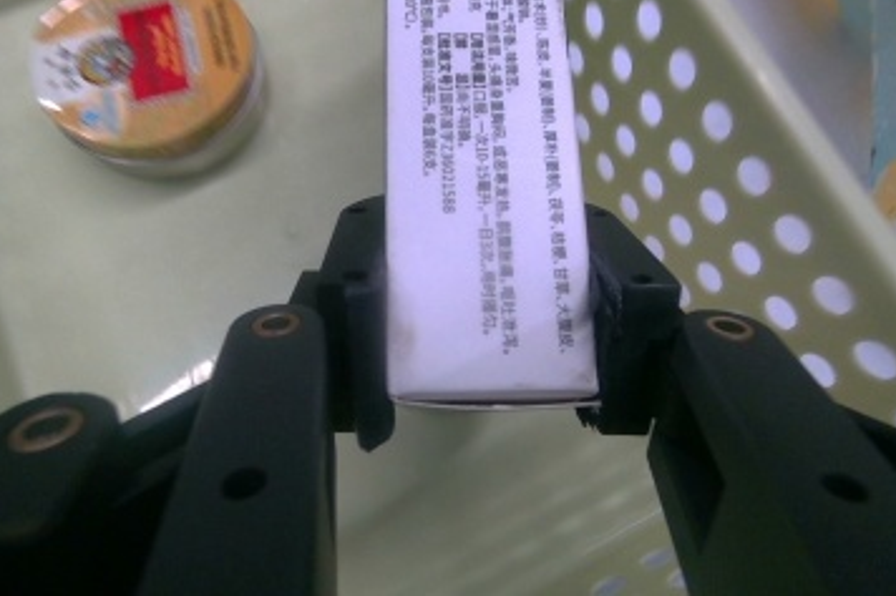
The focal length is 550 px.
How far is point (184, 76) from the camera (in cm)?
17.0
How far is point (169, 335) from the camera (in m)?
0.173
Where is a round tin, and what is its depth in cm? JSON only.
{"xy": [147, 74], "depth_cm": 16.9}
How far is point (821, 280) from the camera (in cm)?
11.4
